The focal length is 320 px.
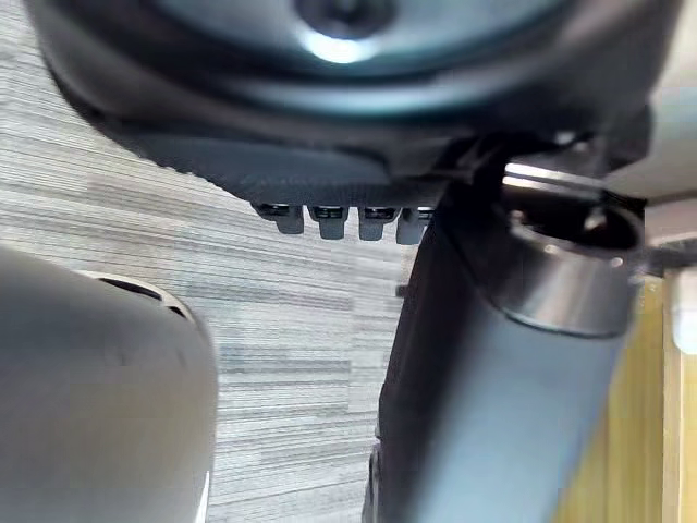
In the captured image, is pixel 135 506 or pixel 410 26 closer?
pixel 410 26

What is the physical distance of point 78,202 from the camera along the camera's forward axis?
0.450 m

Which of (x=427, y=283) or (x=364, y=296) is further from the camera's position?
(x=364, y=296)

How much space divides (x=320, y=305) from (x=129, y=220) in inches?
12.75

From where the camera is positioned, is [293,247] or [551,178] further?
[293,247]

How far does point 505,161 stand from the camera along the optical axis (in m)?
0.046

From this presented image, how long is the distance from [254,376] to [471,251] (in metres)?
0.565

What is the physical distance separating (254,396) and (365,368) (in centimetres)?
21.1

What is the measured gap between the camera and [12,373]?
0.074 m

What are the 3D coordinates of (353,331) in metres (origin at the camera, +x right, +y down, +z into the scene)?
(-0.019, 0.104, 0.631)

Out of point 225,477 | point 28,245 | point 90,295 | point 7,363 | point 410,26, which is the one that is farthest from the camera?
point 225,477

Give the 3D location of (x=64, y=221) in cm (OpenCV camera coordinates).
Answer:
(-41.1, -7.8, 44.2)

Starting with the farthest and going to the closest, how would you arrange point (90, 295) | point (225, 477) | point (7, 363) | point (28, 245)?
point (225, 477)
point (28, 245)
point (90, 295)
point (7, 363)

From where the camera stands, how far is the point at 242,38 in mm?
36

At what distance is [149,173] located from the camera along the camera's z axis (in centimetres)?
48.7

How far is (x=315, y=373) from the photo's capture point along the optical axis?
593mm

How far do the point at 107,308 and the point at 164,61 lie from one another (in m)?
0.104

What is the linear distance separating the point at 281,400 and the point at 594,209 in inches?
23.28

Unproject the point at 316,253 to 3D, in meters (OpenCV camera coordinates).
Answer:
(-0.087, -0.047, 0.602)

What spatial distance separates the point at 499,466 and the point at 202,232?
0.556 m

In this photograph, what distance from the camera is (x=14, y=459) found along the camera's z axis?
0.067 m

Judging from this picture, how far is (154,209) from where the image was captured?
48.9cm

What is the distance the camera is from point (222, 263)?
52.9 cm
